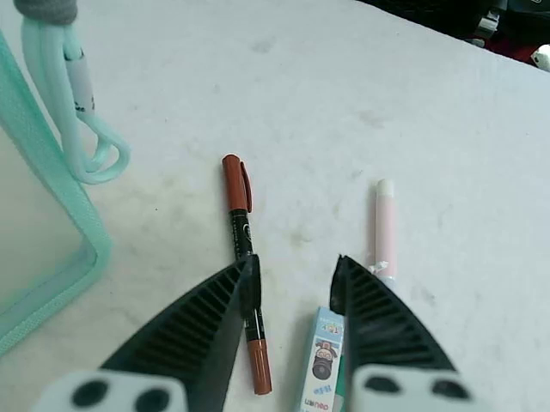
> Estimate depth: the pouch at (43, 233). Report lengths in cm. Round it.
21 centimeters.
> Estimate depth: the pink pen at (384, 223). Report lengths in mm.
241 millimeters.
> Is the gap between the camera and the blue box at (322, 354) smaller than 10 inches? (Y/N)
Y.
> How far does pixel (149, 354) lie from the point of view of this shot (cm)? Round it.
9 centimeters.
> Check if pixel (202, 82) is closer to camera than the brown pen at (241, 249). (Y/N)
N.
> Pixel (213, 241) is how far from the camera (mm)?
223 millimeters.
